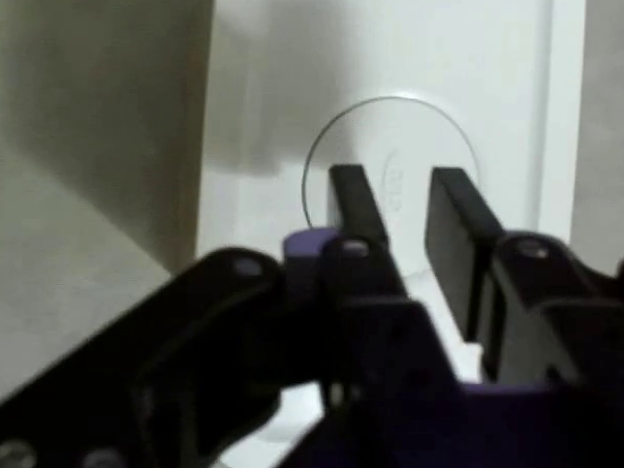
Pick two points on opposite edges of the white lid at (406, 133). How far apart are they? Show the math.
Physical size ≈ 10.5 cm
Edge pixels: (205, 116), (576, 148)
Size in pixels = √((576 − 205)² + (148 − 116)²) = 372 px
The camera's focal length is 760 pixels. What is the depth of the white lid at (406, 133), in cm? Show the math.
Distance from the camera = focal length × physical size ÷ size in pixels = 760 × 10.5 ÷ 372 = 21.5 cm
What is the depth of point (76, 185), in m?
0.350
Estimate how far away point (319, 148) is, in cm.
20.1
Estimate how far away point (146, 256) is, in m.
0.358
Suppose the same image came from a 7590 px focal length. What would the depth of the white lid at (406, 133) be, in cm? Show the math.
Distance from the camera = focal length × physical size ÷ size in pixels = 7590 × 10.5 ÷ 372 = 214.2 cm
